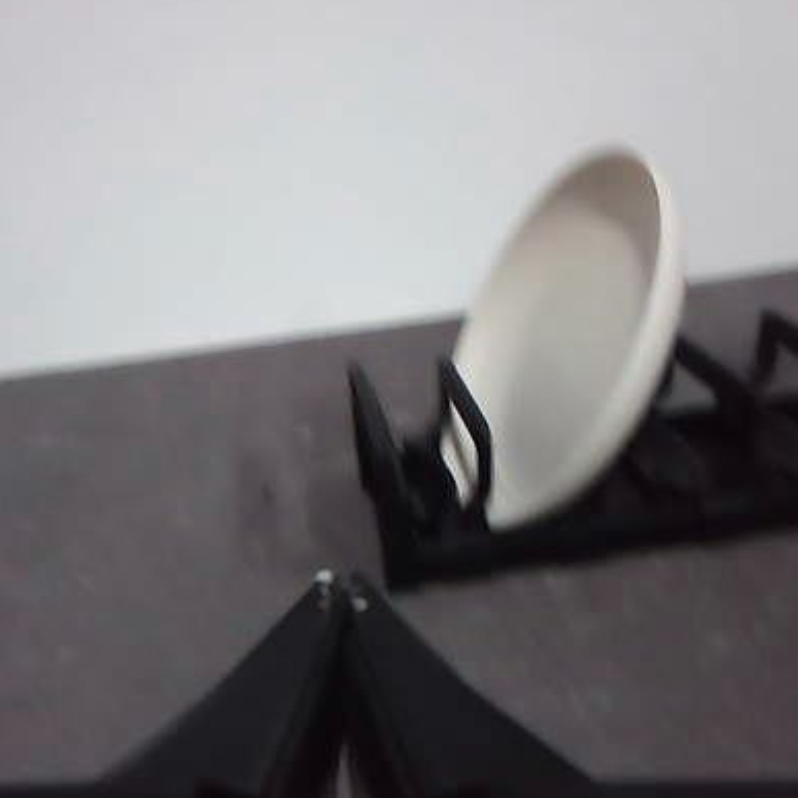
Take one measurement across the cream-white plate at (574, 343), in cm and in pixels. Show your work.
True span ≈ 18.7 cm
Opposite edges: (491, 529), (639, 157)
Span in pixels = sqrt((639 - 491)^2 + (529 - 157)^2) = 400 px
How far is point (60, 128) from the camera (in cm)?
72.7
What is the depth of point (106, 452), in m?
0.634
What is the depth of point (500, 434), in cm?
50.9
